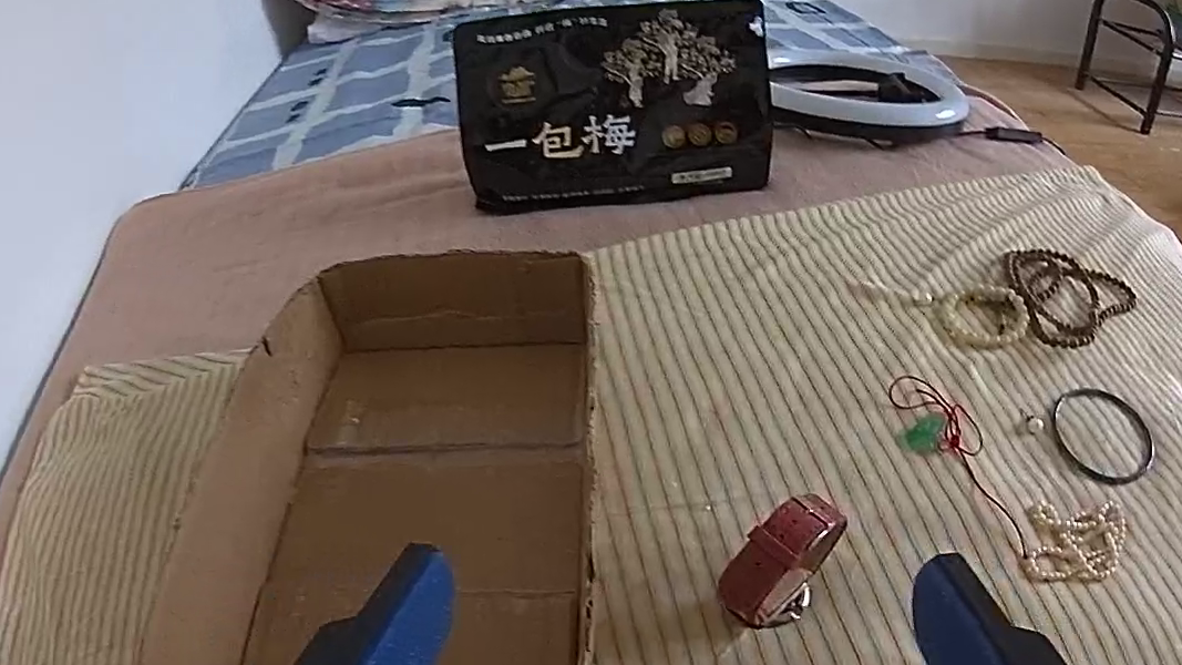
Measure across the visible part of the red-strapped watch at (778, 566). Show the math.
Actual size ≈ 5.7 cm
Endpoints: (739, 622), (826, 500)
Size in the image = √((826 − 739)² + (622 − 500)²) = 150 px
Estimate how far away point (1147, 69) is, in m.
1.84
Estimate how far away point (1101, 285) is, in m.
0.44
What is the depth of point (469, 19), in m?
1.02
